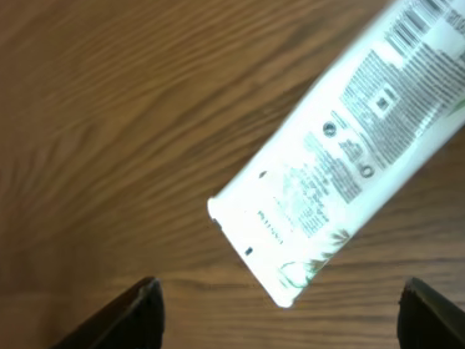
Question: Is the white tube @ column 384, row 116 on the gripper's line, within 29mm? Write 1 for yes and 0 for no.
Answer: 0

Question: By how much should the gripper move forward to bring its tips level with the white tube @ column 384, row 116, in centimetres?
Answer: ~7.8cm

